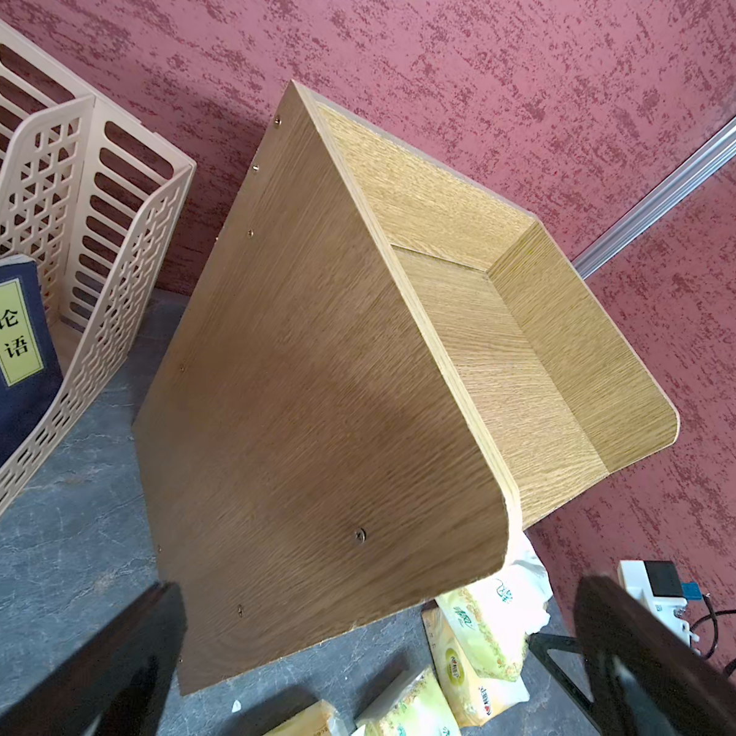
[request] quick check: the lattice file holder at (64, 182) left or right of the tool tip
[reply] left
[request] Determine the vertical component, in the gripper camera image, of the lattice file holder at (64, 182)'s offset from the gripper's pointing line. Report lengths in cm. Just the number. Positive means down.
[reply] -5.9
[request] The lattice file holder at (64, 182): still ahead of the fingertips after they advance 40 cm in the direction they face?
[reply] No
